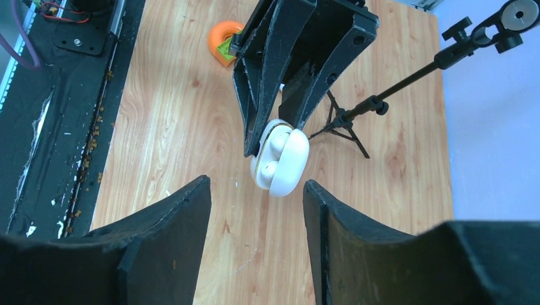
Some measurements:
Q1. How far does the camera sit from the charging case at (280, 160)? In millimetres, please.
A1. Depth: 191 millimetres.

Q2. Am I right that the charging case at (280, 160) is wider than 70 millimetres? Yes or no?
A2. no

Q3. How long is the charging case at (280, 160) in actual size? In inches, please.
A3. That's around 1.9 inches.

